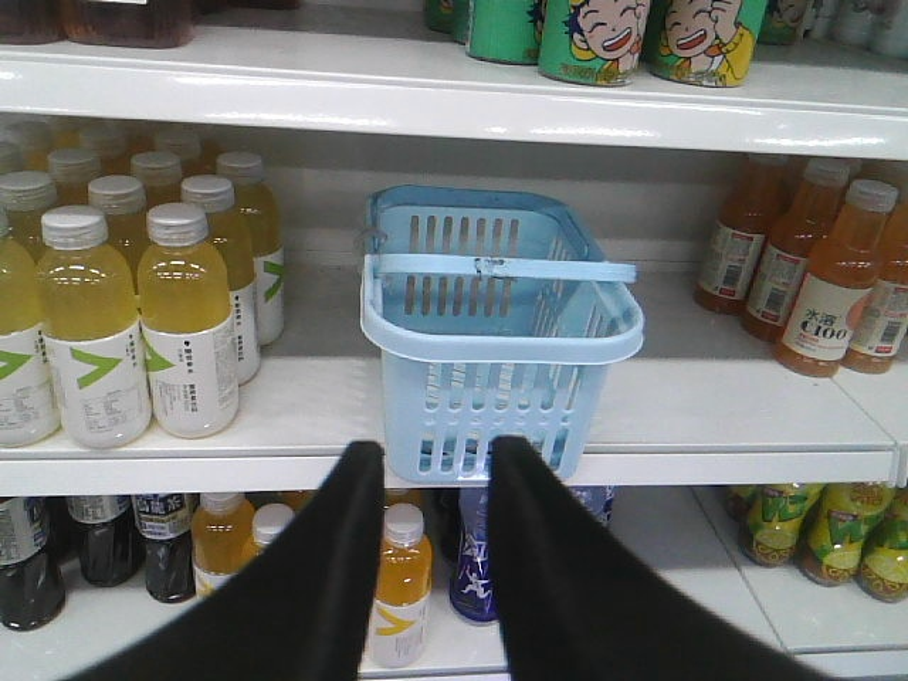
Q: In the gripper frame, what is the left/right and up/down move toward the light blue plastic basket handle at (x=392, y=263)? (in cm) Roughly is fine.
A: left by 2 centimetres, then down by 7 centimetres
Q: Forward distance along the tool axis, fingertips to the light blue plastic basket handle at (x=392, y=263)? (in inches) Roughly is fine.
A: 13 inches
